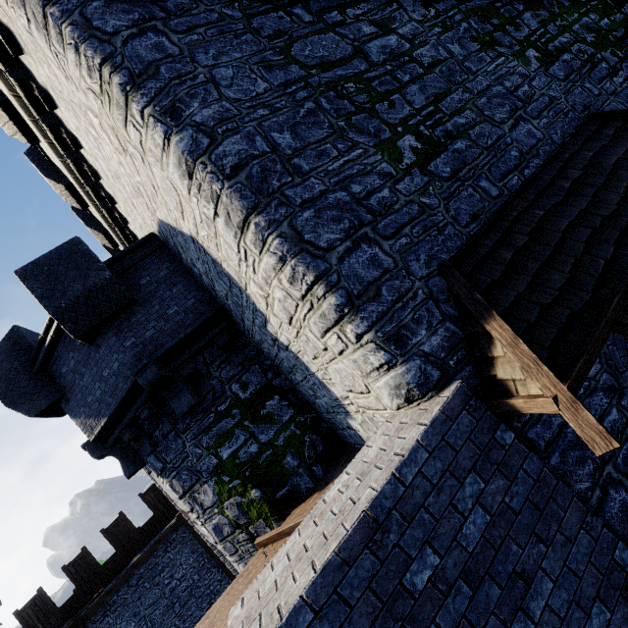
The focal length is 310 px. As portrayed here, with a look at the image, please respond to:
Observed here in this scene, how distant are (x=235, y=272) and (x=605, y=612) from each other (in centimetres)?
535

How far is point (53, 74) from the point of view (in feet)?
15.6

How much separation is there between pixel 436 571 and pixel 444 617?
1.01 feet

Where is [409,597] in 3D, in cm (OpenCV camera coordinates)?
(76, 223, 248)

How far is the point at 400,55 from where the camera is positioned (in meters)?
4.62

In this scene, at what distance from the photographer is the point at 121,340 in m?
6.79

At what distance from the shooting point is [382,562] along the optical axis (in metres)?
2.51

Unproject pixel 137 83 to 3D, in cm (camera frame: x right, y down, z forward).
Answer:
(-205, -268, 366)

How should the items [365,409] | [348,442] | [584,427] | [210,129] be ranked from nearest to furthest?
[584,427]
[210,129]
[365,409]
[348,442]

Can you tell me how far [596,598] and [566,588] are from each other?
0.99ft

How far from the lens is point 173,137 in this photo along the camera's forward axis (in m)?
3.61

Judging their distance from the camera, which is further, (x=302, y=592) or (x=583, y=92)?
(x=583, y=92)

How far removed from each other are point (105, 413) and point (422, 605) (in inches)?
303

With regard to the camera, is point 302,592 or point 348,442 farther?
point 348,442

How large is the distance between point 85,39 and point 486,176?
17.2ft

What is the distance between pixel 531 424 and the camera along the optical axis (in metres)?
3.27

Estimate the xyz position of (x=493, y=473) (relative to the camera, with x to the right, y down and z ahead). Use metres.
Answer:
(1.66, 1.48, 2.91)

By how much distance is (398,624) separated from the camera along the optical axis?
241cm

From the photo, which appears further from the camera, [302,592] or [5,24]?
[5,24]

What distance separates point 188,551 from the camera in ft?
47.2

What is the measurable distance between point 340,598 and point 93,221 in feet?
51.8

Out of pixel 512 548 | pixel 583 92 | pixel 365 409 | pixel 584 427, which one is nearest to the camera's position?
pixel 584 427

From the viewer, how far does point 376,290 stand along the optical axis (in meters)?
3.38
